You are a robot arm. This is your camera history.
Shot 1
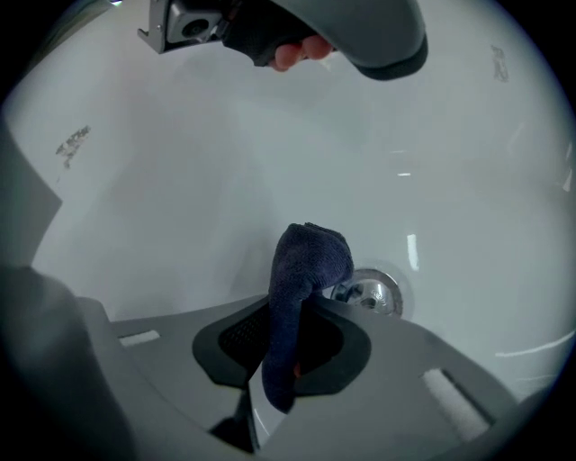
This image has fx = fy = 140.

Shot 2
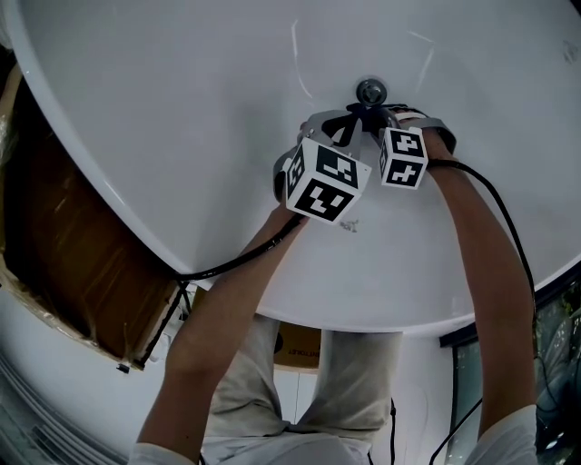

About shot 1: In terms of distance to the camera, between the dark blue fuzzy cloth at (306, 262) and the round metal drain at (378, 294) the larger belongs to the round metal drain.
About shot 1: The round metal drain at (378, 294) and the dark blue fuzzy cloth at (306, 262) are 8.5 cm apart.
